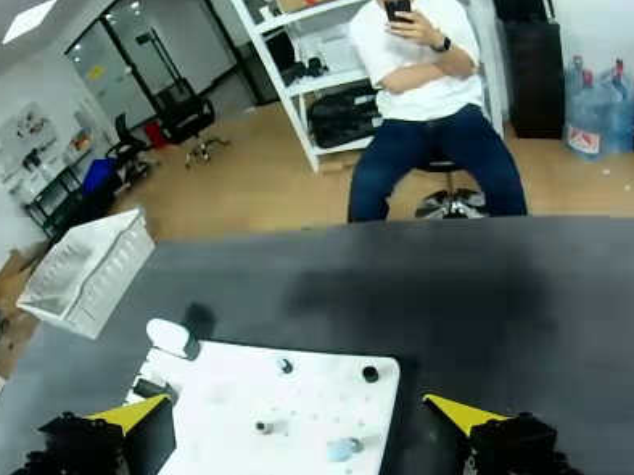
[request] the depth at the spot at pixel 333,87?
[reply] About 6.8 ft.
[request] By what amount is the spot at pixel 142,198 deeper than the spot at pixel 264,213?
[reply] About 3.9 ft.
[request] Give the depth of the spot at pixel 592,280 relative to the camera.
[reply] About 0.8 ft.
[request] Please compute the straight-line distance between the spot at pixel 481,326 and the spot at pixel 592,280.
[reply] About 0.4 ft.
